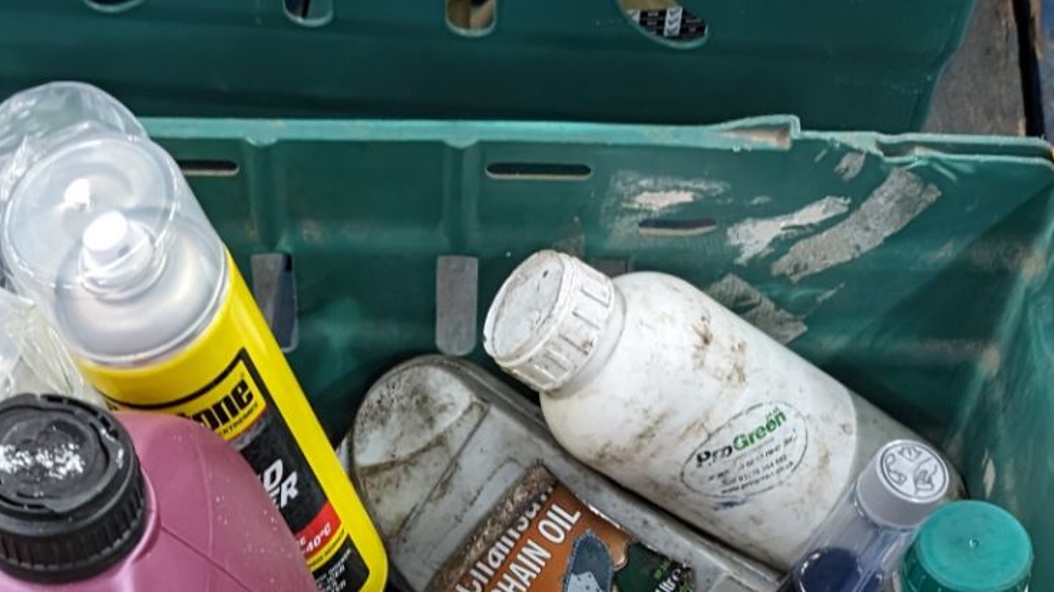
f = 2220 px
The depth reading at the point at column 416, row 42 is 90.9cm.
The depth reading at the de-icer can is 73.2cm.
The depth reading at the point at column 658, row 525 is 88.7cm.
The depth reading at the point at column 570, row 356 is 81.4cm.
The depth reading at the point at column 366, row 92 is 94.5cm.
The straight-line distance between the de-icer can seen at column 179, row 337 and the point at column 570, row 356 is 16.0cm.
